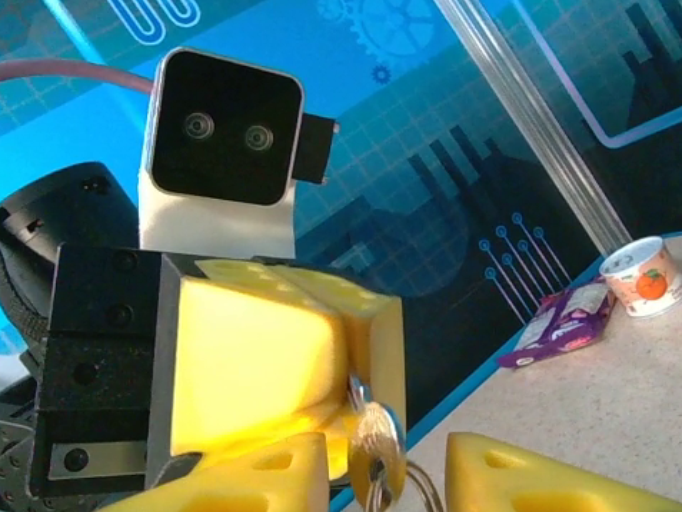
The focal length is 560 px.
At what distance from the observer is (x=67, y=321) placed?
0.494ft

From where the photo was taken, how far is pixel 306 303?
0.104 m

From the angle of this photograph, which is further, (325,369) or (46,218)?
(46,218)

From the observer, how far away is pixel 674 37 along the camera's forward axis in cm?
63.3

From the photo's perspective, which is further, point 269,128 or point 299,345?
point 269,128

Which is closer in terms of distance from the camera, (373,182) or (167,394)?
(167,394)

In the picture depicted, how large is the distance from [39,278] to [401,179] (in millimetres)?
640

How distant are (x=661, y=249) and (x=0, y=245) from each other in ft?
1.956

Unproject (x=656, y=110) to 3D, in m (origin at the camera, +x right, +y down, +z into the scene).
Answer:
(0.416, -0.191, 0.706)

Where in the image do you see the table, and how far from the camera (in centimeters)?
(606, 408), 50.0 centimeters

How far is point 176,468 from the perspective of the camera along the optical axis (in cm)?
10.1

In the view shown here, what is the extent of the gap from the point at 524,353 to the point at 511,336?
0.522 feet

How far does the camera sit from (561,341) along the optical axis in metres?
0.636

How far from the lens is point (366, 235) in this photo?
0.792m

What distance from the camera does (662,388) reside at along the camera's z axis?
472 mm

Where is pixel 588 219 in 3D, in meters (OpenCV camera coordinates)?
(0.399, -0.059, 0.876)

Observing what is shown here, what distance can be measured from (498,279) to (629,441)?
1.357 ft

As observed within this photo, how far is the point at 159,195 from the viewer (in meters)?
0.170
